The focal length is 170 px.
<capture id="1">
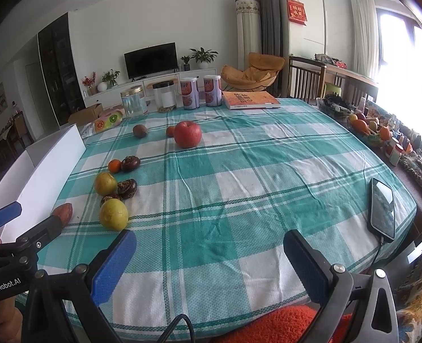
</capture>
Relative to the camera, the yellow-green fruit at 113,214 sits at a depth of 223 mm.
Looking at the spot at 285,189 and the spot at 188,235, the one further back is the spot at 285,189.
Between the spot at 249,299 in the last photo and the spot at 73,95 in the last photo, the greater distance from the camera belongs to the spot at 73,95 in the last photo.
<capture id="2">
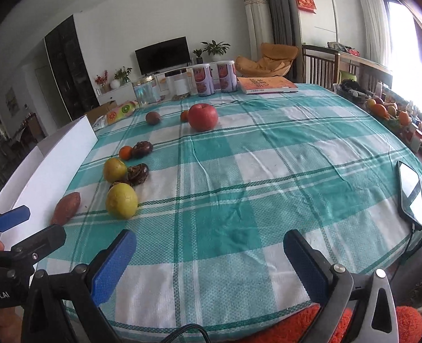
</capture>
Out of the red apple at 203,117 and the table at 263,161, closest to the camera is the table.
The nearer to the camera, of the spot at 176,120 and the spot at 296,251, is the spot at 296,251.
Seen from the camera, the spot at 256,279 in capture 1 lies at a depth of 180 mm.
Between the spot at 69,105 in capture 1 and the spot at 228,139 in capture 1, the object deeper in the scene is the spot at 69,105 in capture 1.
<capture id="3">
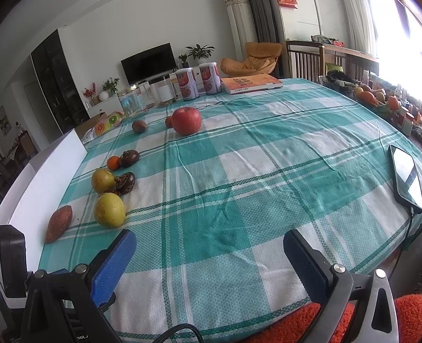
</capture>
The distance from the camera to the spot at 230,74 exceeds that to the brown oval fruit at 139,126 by 1309 mm.
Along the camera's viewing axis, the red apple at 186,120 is 358 mm out.
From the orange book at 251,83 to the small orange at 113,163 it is 517 mm.
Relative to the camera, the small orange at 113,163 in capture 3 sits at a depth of 337 mm.
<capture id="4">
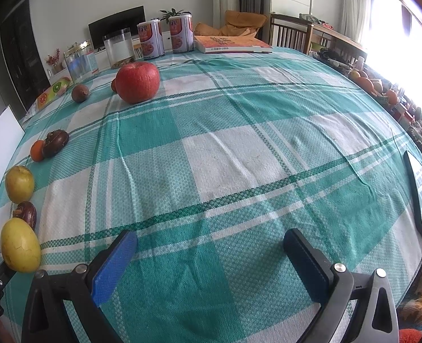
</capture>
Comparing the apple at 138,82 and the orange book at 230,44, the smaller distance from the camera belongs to the apple.
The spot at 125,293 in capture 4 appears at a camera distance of 83 mm.
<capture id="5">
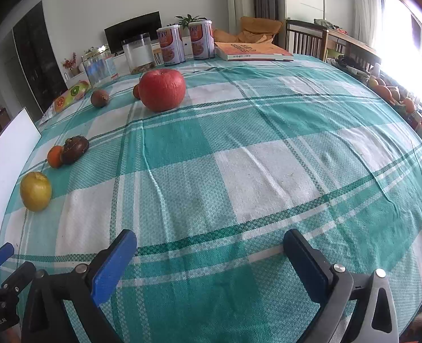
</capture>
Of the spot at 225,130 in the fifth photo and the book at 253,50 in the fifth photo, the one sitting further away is the book at 253,50 in the fifth photo.
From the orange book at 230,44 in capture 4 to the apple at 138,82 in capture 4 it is 337 mm.
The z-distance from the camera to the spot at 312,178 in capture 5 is 138 mm.
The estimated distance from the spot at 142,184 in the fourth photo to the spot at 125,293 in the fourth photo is 88 mm.
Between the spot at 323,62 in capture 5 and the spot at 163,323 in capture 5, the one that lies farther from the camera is the spot at 323,62 in capture 5.
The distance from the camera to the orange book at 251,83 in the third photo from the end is 560 mm.
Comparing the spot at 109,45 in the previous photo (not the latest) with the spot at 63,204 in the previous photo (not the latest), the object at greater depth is the spot at 109,45 in the previous photo (not the latest).
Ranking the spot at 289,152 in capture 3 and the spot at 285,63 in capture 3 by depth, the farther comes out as the spot at 285,63 in capture 3.
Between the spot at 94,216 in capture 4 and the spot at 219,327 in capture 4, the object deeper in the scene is the spot at 94,216 in capture 4.
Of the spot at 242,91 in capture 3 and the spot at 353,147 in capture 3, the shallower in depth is the spot at 353,147 in capture 3.
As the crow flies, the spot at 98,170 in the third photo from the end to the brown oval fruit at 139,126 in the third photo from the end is 216 mm.
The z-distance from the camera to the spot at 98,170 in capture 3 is 272 mm.
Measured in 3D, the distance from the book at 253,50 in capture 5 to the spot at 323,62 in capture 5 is 292 mm.
